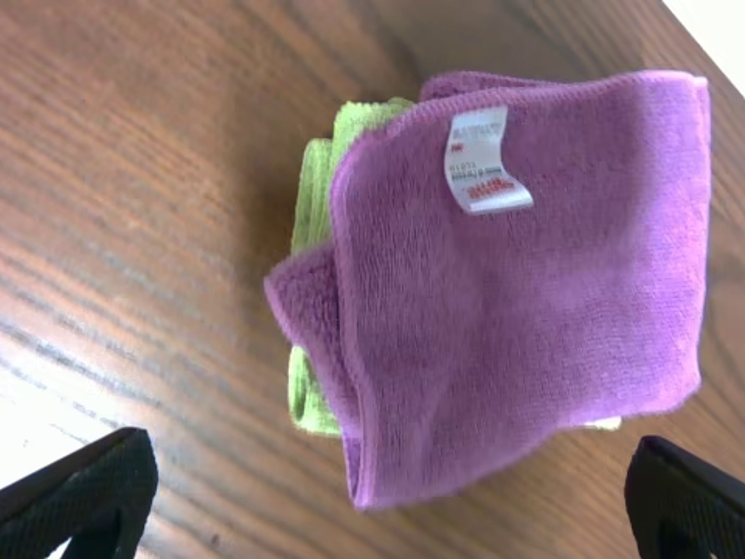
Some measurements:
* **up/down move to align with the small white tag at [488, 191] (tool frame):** up: 2.8 cm
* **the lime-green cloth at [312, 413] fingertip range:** 7.6 cm
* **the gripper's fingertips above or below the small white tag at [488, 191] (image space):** below
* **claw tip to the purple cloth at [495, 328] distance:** 7.5 cm
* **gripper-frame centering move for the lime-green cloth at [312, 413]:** left: 2.4 cm; down: 4.1 cm
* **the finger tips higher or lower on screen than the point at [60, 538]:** higher
